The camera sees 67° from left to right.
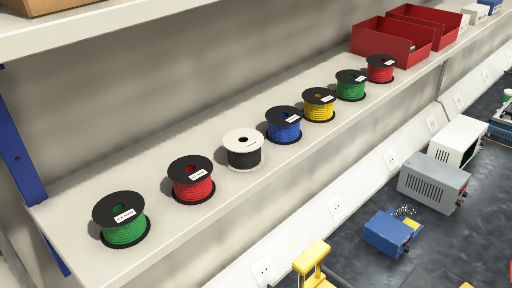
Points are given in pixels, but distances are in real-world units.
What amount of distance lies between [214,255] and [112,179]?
0.59 metres

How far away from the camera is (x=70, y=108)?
71.1 cm

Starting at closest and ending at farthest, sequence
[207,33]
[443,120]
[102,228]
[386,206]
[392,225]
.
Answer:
[102,228] < [207,33] < [392,225] < [386,206] < [443,120]

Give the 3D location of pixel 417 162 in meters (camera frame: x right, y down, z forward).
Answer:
(0.679, 0.078, 1.634)

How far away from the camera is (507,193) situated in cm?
169.2

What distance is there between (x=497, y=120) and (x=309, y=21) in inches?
57.02

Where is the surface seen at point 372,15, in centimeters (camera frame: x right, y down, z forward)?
(40.1, -44.3, 133.9)

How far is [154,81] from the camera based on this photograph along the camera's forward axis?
81.7 cm

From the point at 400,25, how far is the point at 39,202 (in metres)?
1.05

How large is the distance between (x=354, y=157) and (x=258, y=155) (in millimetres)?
1057

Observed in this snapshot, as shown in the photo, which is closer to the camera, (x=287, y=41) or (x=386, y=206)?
(x=287, y=41)

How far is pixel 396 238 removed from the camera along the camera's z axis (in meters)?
1.40

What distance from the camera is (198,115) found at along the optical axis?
91.8 centimetres

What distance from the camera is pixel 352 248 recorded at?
1.48 meters

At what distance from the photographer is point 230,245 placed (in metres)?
1.28

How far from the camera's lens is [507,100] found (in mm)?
2199

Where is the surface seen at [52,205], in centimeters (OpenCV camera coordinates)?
(-35.8, 10.8, 68.4)

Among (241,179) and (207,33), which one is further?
(207,33)

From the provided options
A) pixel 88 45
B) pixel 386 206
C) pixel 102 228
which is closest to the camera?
pixel 102 228

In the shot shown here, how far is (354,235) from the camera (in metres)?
1.53

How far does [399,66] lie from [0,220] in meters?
1.01

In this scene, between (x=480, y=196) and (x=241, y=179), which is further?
(x=480, y=196)

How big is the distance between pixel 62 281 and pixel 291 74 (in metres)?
0.76
